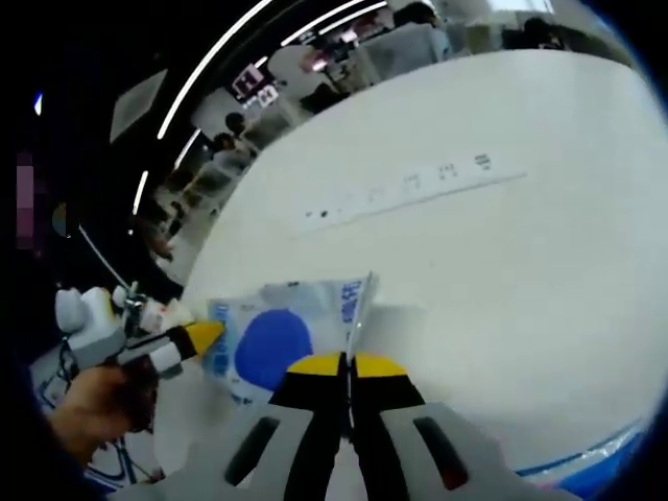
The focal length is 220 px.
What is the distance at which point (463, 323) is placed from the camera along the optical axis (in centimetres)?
12.8

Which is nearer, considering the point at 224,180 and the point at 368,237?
the point at 368,237

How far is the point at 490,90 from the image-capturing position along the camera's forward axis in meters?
0.244

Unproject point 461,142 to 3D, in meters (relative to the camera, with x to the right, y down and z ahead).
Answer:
(0.143, -0.137, 0.217)

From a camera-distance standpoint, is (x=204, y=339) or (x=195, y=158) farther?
(x=195, y=158)

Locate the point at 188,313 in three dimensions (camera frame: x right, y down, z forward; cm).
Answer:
(-21.2, 8.0, 23.8)

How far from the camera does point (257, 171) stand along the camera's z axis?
0.679 metres

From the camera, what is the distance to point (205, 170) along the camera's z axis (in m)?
1.602

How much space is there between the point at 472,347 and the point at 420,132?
0.289 metres

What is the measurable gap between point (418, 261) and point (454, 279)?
0.036 m

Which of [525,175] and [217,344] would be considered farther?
[217,344]

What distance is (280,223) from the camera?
13.61 inches

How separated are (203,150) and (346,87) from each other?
3656mm

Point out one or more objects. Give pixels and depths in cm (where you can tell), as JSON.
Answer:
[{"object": "socket strip", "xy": [418, 186], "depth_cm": 22.0}, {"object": "blue packet", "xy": [590, 459]}]

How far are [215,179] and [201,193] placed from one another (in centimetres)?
25.1

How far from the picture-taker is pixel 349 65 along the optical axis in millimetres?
2169

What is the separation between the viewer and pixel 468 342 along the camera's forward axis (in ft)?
0.392

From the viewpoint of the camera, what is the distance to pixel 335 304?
138 mm
